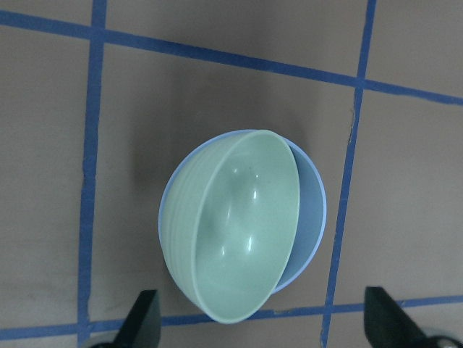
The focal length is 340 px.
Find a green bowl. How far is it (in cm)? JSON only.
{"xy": [230, 212], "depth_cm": 29.9}
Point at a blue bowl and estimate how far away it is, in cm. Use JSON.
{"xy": [312, 208], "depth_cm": 28.0}
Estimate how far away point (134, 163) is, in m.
0.28
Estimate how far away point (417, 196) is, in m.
0.37
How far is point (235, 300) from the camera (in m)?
0.26
